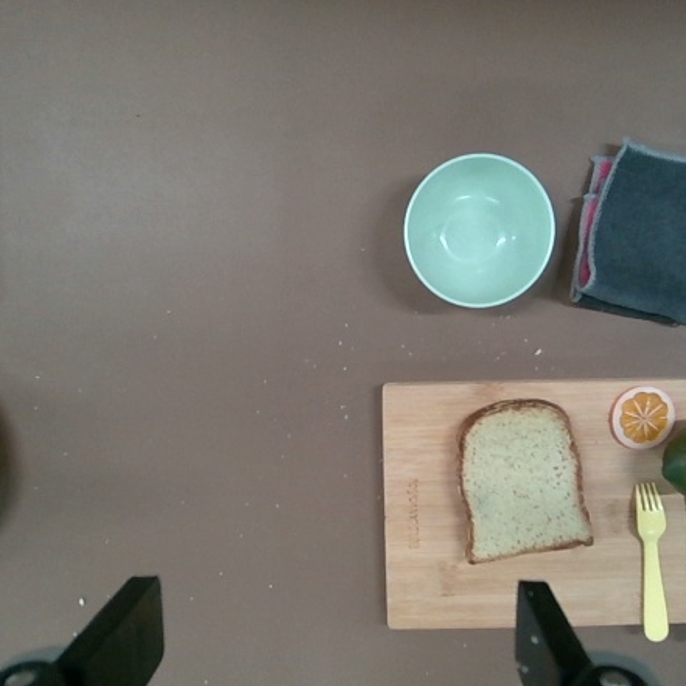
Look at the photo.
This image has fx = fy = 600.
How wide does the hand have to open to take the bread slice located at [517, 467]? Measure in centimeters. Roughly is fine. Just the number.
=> 11
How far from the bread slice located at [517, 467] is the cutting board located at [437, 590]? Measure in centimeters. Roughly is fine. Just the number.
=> 15
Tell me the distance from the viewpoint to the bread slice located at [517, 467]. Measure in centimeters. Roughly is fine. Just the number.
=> 53
